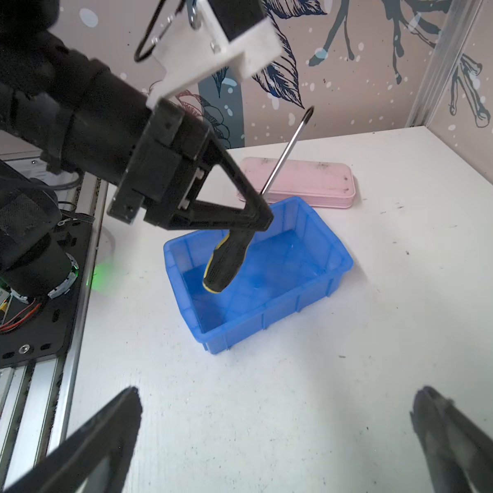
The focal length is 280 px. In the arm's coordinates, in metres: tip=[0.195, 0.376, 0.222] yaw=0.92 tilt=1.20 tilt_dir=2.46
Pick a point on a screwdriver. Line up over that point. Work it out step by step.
Screwdriver: pixel (224, 266)
Going straight down, the gripper lands at: (258, 467)
Offset right in the image ≈ -0.036 m
Offset up in the image ≈ 0.110 m
Image right, in the arm's axes = (cos(yaw), sin(yaw)) = (cos(0.92), sin(0.92)) = (0.606, 0.796)
Image up, in the arm's axes = (-sin(yaw), cos(yaw)) = (-0.796, 0.606)
Move = offset right × image right + offset up × image up = -0.036 × (0.606, 0.796) + 0.110 × (-0.796, 0.606) = (-0.109, 0.038) m
New position = tip + move = (0.195, 0.376) + (-0.109, 0.038) = (0.086, 0.414) m
Length of the move = √((-0.109)² + 0.038²) = 0.115 m
Already lined up (within 0.02 m)? 0.115 ≥ 0.02, so no
